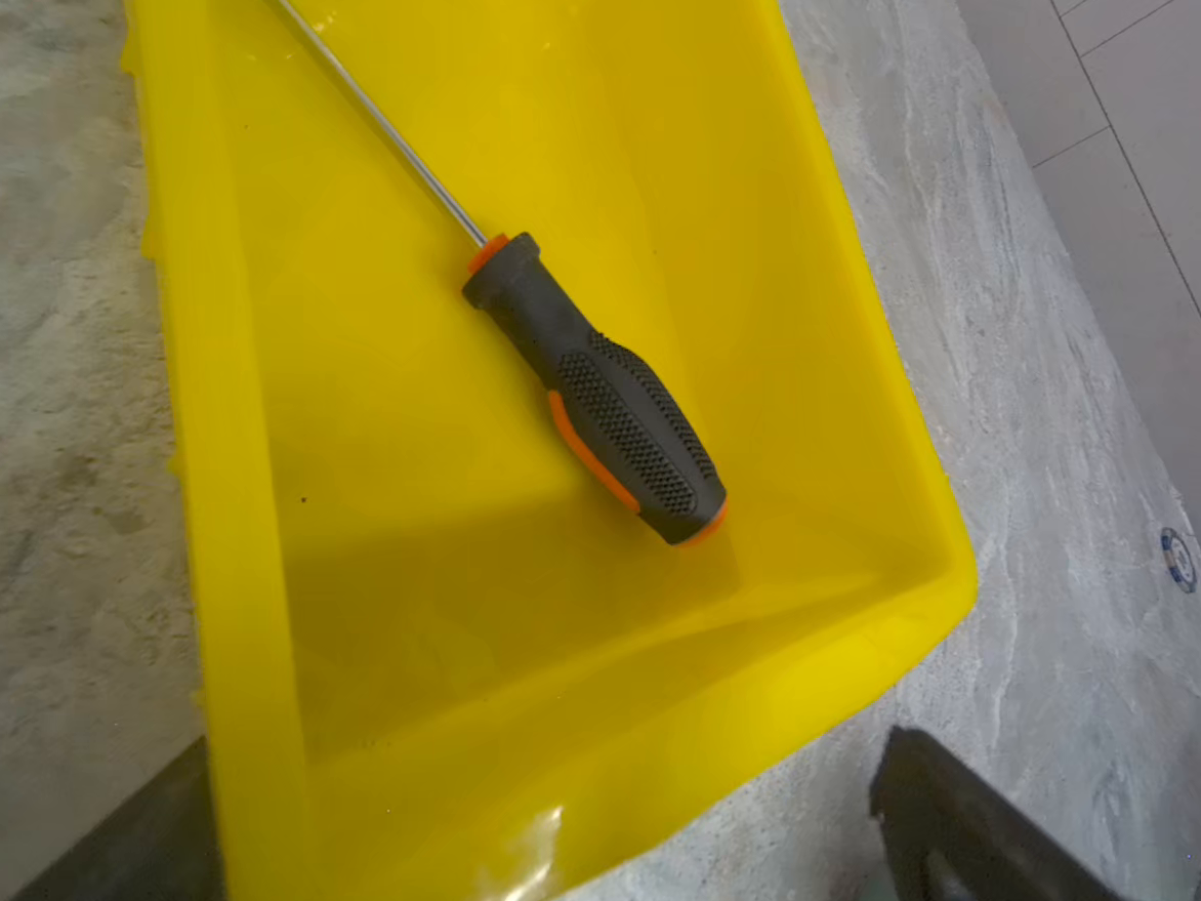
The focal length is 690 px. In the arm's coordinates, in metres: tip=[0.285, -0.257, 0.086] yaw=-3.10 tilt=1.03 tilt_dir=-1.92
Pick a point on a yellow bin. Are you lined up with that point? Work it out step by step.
Yellow bin: pixel (492, 682)
Where the gripper would land if it went straight down: (380, 734)
Error right in the image: about 0.026 m
Error up in the image: about 0.011 m
Image right, in the arm's axes = (cos(yaw), sin(yaw)) = (cos(-3.10), sin(-3.10)) = (-0.999, -0.042)
Image up, in the arm's axes = (-sin(yaw), cos(yaw)) = (0.042, -0.999)
Move = error right * image right + error up * image up = 0.026 * (-0.999, -0.042) + 0.011 * (0.042, -0.999) = (-0.026, -0.012) m
Target = tip + move = (0.285, -0.257) + (-0.026, -0.012) = (0.259, -0.269) m
Distance to move = sqrt((-0.026)^2 + (-0.012)^2) = 0.029 m
Lined up (within 0.02 m)? 0.029 >= 0.02, so no
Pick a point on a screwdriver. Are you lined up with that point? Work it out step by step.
Screwdriver: pixel (615, 413)
Where the gripper would land if it went straight down: (380, 734)
Error right in the image: about 0.049 m
Error up in the image: about 0.073 m
Image right, in the arm's axes = (cos(yaw), sin(yaw)) = (cos(-3.10), sin(-3.10)) = (-0.999, -0.042)
Image up, in the arm's axes = (-sin(yaw), cos(yaw)) = (0.042, -0.999)
Move = error right * image right + error up * image up = 0.049 * (-0.999, -0.042) + 0.073 * (0.042, -0.999) = (-0.046, -0.075) m
Target = tip + move = (0.285, -0.257) + (-0.046, -0.075) = (0.239, -0.332) m
Distance to move = sqrt((-0.046)^2 + (-0.075)^2) = 0.088 m
Lined up (within 0.02 m)? 0.088 >= 0.02, so no
